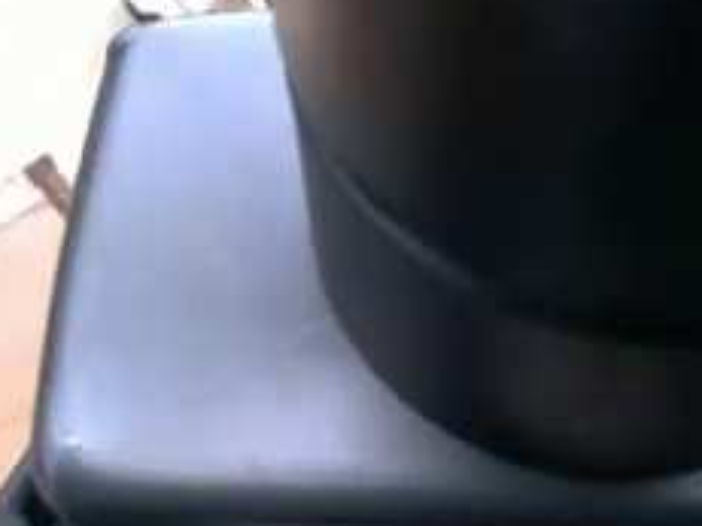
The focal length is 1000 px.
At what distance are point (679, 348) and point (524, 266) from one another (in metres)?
0.010

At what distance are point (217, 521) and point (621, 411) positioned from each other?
2.8 centimetres

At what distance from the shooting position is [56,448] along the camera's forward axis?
6.8cm

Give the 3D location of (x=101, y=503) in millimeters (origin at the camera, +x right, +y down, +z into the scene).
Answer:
(-16, 16, 68)

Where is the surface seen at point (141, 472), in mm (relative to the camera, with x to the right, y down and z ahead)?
(-14, 14, 67)

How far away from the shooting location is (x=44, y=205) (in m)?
0.592

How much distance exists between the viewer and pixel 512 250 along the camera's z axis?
48 millimetres

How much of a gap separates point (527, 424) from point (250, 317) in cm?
2.2

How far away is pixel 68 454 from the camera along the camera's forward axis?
6.8cm

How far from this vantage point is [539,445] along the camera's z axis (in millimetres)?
62

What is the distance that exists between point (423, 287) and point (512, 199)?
0.036 ft

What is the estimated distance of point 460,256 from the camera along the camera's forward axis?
0.050 m

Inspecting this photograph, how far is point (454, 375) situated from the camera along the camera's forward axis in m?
0.060

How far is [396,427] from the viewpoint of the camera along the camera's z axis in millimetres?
67

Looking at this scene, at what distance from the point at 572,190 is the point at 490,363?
0.053 feet

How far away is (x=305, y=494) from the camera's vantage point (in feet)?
0.217

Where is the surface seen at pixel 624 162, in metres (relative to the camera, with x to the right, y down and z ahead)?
(0.012, -0.004, 0.041)
